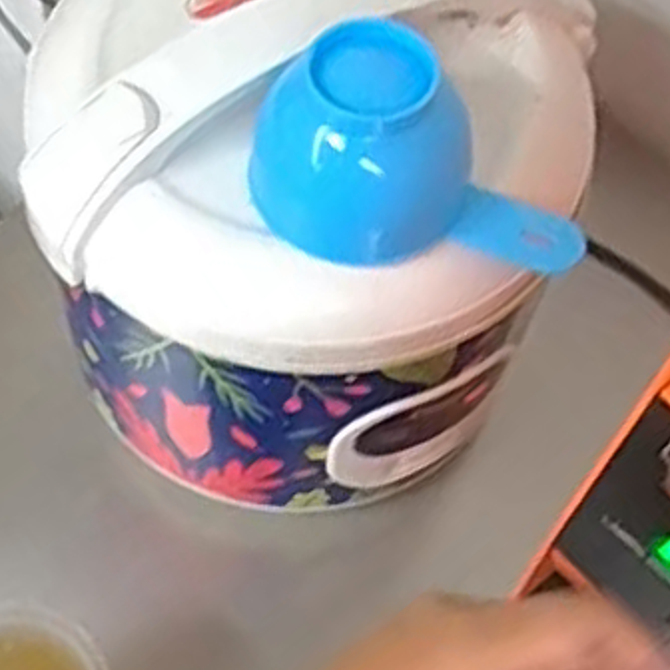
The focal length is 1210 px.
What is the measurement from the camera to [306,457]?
23.02 inches

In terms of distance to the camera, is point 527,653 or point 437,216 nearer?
point 527,653

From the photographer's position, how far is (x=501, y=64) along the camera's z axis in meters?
0.538

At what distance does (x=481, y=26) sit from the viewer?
21.51 inches

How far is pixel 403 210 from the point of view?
0.490m

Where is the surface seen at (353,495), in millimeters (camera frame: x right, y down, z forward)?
(10, 85, 633)

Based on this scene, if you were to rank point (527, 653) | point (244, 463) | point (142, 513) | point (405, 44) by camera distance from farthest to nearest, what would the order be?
point (142, 513) → point (244, 463) → point (405, 44) → point (527, 653)

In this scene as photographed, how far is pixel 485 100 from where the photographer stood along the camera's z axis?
1.743 feet

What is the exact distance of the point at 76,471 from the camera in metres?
0.674

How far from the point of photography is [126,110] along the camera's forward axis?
1.599 ft

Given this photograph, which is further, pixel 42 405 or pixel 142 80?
pixel 42 405

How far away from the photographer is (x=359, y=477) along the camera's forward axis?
2.004 feet

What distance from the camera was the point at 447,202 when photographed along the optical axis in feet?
1.620

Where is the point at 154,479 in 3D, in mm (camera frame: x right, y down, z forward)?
(-101, 81, 667)

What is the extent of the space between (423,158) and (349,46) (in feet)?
0.168

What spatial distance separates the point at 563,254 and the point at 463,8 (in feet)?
0.424

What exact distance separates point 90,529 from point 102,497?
0.77 inches

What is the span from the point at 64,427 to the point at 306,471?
0.165 metres

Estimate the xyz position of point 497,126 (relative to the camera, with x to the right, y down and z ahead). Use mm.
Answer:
(69, -88, 524)

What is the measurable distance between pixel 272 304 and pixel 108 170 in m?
0.085

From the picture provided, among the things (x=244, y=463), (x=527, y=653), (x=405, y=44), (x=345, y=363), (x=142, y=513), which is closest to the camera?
(x=527, y=653)

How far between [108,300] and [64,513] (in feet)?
0.655

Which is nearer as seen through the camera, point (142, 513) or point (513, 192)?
point (513, 192)
